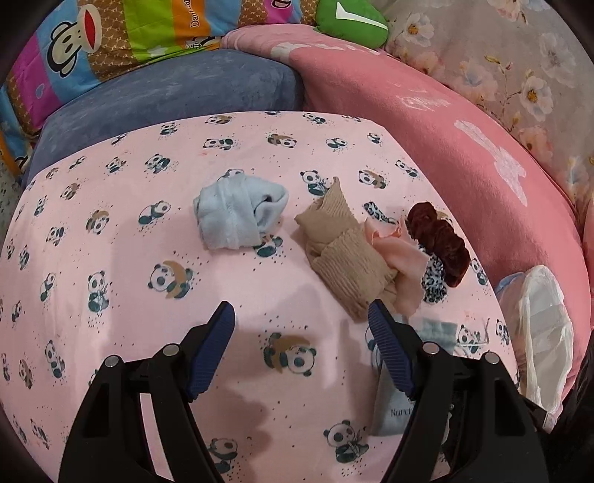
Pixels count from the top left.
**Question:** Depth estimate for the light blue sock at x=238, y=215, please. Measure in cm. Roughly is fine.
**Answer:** Around 14 cm.

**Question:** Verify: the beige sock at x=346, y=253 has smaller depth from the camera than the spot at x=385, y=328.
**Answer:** No.

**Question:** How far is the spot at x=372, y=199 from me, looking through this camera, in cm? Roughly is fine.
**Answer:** Its depth is about 23 cm.

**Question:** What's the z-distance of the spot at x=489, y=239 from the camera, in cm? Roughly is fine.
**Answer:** Its depth is about 31 cm.

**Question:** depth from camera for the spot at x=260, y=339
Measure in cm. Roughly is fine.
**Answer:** Estimated at 14 cm.

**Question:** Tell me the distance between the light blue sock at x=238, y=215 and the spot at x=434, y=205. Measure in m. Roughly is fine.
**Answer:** About 0.23 m apart.

